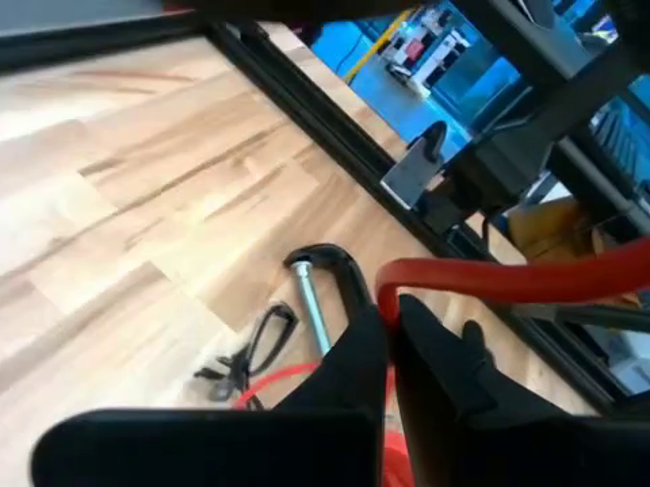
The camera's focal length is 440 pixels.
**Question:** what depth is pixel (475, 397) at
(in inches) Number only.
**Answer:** 2.3

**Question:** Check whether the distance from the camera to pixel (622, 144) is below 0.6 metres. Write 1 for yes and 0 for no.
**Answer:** 0

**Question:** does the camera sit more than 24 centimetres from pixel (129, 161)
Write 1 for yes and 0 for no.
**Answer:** 1

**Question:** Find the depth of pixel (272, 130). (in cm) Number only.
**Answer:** 50.7

